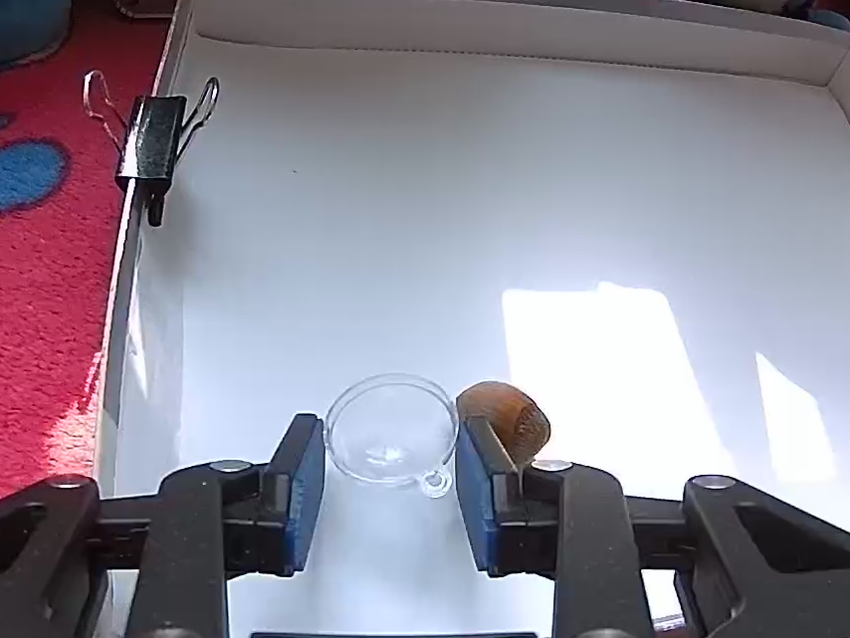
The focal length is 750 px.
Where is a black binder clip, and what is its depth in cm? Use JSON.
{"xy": [162, 126], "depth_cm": 19.7}
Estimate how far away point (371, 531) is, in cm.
16.8
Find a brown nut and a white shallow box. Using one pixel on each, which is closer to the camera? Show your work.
Brown nut: at (523, 427), depth ≈ 16.8 cm
White shallow box: at (660, 216), depth ≈ 24.5 cm
Comparison: 16.8 < 24.5
Answer: brown nut
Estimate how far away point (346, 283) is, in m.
0.211
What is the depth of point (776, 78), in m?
0.308
